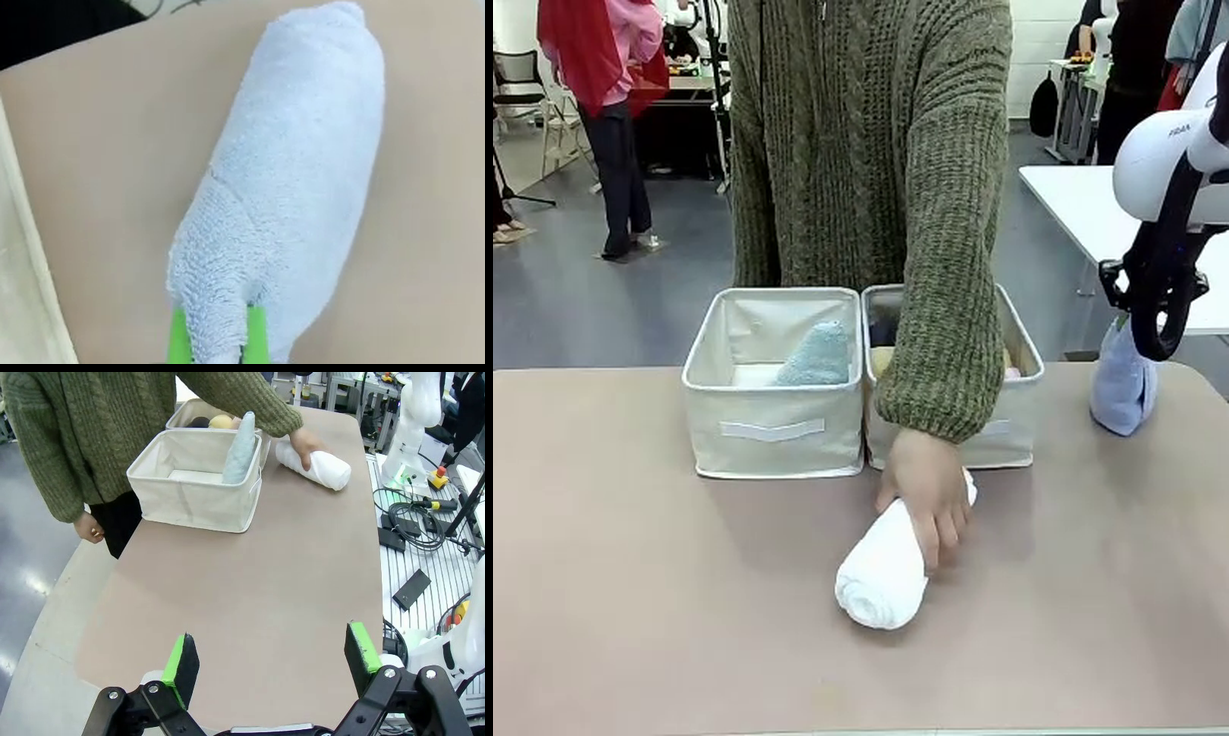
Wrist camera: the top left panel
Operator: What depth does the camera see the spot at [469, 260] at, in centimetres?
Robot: 29.6 centimetres.
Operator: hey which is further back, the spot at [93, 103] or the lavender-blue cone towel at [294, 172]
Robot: The spot at [93, 103].
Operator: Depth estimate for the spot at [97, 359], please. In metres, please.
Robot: 0.311 metres.
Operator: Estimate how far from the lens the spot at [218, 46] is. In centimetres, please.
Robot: 29.2 centimetres.
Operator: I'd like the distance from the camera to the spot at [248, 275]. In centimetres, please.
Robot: 14.4 centimetres.
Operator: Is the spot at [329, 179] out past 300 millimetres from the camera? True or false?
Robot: False.
